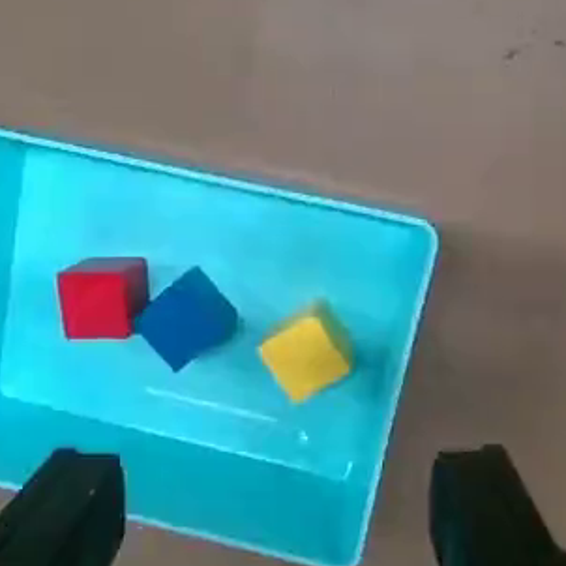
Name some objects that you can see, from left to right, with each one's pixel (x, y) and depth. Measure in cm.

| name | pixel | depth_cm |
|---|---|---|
| red cube | [100, 298] | 50.6 |
| blue cube | [190, 317] | 50.5 |
| yellow cube | [310, 353] | 49.6 |

